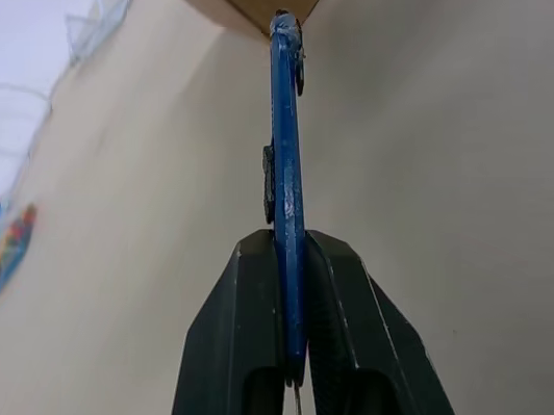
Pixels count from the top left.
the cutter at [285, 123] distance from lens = 10.1cm.
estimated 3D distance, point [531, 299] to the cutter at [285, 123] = 6.8cm.
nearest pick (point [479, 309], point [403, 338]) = Point [403, 338].
